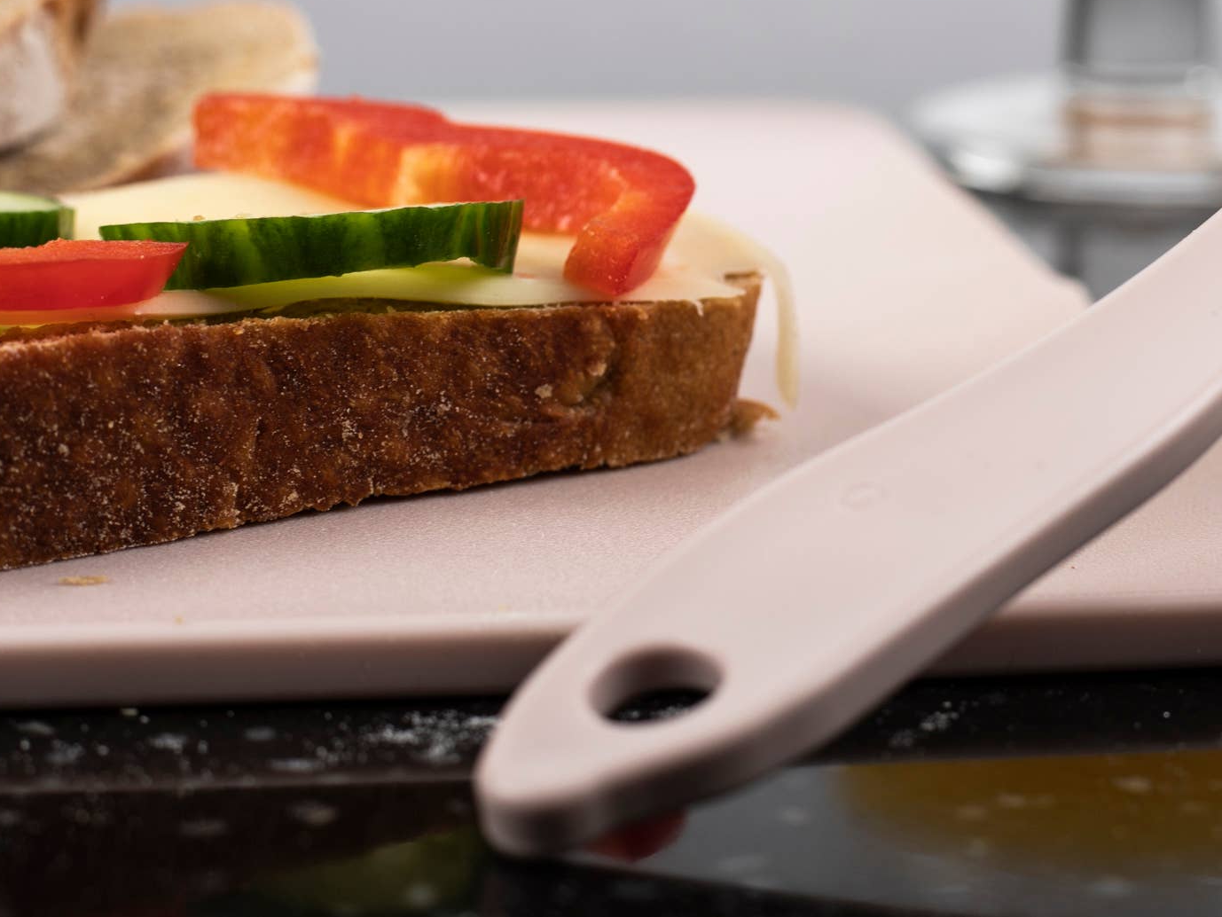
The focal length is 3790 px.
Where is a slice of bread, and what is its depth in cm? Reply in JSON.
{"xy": [158, 90], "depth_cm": 52.5}
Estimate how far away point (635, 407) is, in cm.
38.5
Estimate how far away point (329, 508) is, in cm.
37.4
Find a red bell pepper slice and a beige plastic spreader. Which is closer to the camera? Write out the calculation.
Red bell pepper slice: at (458, 168), depth ≈ 39.6 cm
Beige plastic spreader: at (1174, 351), depth ≈ 33.2 cm
Compare the depths: 33.2 < 39.6
Answer: beige plastic spreader
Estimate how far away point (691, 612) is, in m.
0.303
